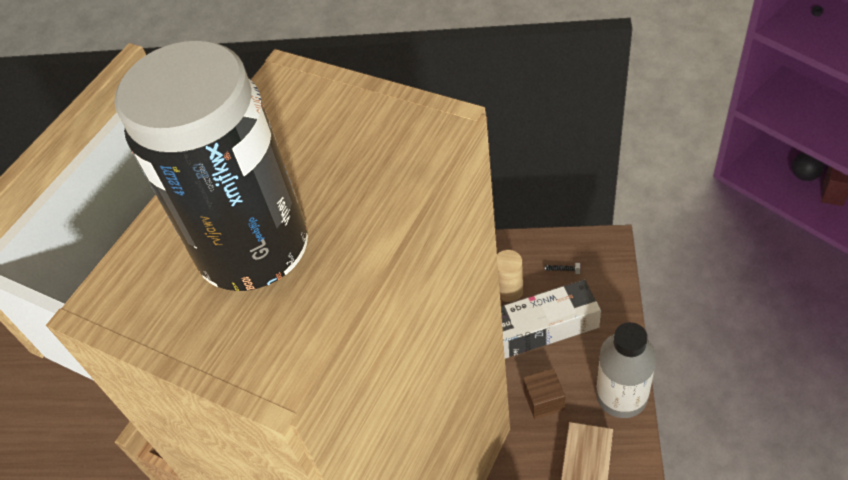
the depth at the cylinder @ (510, 275)? [cm] A rough figure will do.
Answer: 95 cm
the depth at the bottle @ (625, 371)? [cm] A rough figure will do.
Answer: 82 cm
Pixel (524, 149) is how far from the camera? [cm] A rough figure will do.
Answer: 122 cm
Next, the distance between the cube @ (544, 393) and the bottle @ (625, 371). [cm] A rough figure will do.
Answer: 9 cm
What's the difference between how far the cube @ (544, 393) is and how far the jar @ (213, 163) is from the camera? [cm] A rough figure will do.
Answer: 49 cm
Camera-to-pixel (458, 462) range? [cm] A rough figure will do.
Answer: 74 cm
Report the depth value at pixel (601, 356). [cm] A rough figure will do.
Answer: 84 cm
